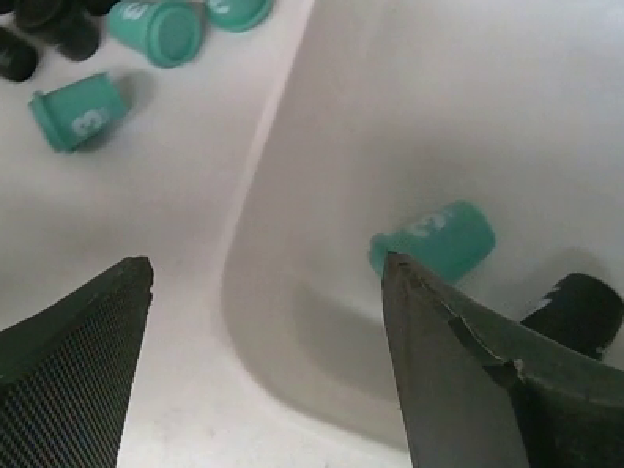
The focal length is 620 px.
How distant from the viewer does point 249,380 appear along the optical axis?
8.00 inches

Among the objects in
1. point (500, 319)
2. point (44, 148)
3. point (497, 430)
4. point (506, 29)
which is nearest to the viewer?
point (497, 430)

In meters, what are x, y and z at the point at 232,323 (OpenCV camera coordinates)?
(-0.028, 0.031, 0.213)

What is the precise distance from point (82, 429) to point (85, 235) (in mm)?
222

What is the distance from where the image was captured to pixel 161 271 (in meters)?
0.292

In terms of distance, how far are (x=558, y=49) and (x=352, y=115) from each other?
0.316ft

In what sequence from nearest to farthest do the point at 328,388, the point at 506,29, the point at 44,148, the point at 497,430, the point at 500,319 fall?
the point at 497,430, the point at 500,319, the point at 328,388, the point at 506,29, the point at 44,148

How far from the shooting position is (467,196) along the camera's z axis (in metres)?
0.272

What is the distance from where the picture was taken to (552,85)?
10.94 inches

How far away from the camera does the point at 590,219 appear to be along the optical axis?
0.260 metres

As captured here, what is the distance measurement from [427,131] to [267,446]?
154 mm

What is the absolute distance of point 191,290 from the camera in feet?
0.939

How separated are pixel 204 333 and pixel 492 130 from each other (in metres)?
0.157

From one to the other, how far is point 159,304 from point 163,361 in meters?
0.026

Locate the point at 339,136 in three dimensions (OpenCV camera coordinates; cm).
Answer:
(1.2, -4.6, 28.7)

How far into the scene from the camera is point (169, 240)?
0.970 ft

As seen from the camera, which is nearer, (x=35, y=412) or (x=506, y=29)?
(x=35, y=412)

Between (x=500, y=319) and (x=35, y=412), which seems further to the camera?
(x=500, y=319)

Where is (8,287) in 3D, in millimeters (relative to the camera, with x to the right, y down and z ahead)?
(-154, 27, 305)

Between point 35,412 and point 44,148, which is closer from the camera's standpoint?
point 35,412

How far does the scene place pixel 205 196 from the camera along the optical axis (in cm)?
29.8

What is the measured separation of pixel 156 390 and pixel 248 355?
86 millimetres

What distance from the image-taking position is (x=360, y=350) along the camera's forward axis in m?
0.264
